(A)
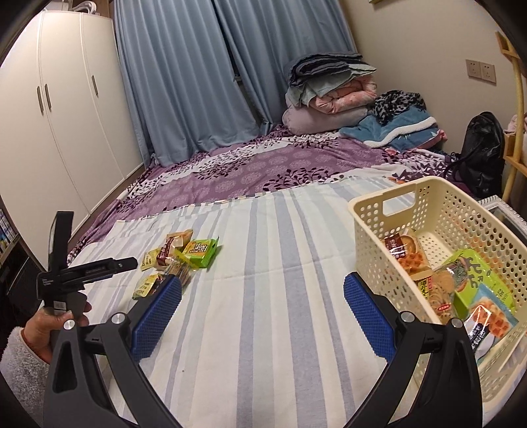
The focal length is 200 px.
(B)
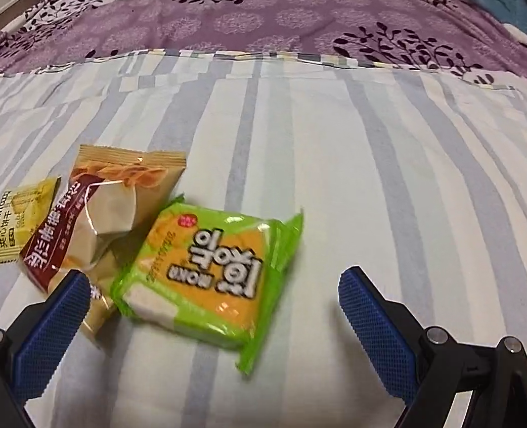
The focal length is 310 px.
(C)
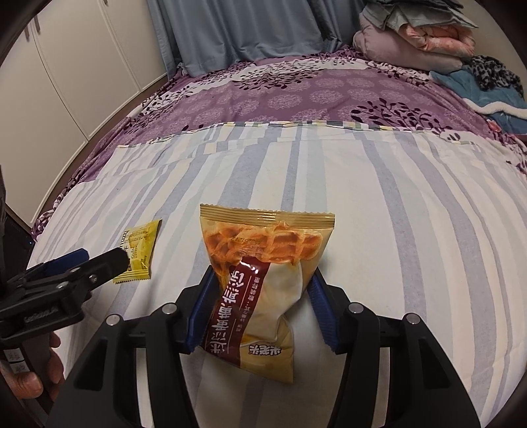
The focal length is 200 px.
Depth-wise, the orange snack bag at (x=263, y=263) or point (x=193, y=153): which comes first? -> The orange snack bag at (x=263, y=263)
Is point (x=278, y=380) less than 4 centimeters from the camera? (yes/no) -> No
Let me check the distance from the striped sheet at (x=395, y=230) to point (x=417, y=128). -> Approximately 37.5 centimeters
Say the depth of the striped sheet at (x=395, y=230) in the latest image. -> Approximately 13.9 centimeters
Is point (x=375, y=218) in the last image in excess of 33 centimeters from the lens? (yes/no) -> No
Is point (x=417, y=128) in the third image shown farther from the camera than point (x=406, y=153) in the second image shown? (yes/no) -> Yes
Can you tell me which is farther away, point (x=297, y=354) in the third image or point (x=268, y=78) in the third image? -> Point (x=268, y=78) in the third image
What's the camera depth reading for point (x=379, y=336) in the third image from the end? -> Approximately 6.5 centimeters
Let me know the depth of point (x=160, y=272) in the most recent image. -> Approximately 16.2 centimeters
